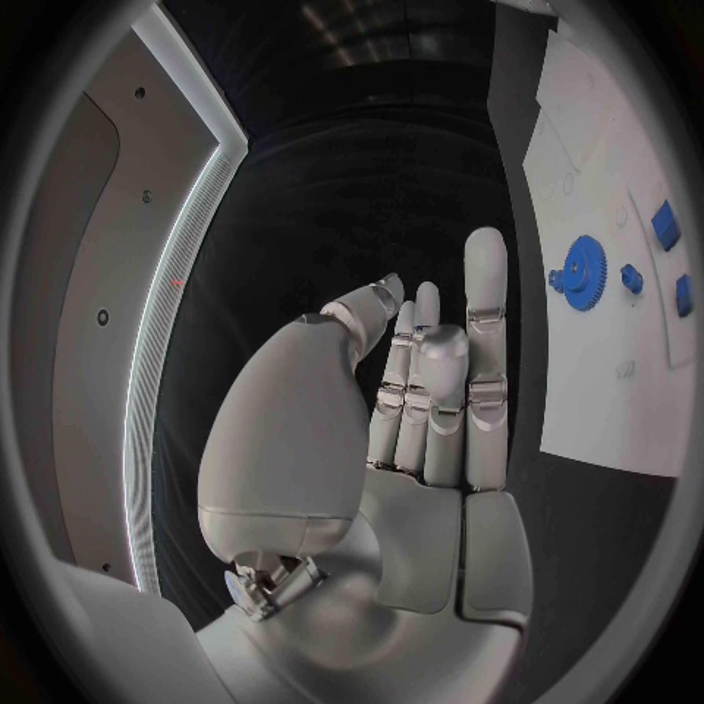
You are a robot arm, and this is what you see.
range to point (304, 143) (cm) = 94.9
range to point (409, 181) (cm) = 67.2
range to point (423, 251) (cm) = 61.0
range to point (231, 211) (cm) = 105.1
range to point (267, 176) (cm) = 99.0
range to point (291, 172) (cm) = 91.8
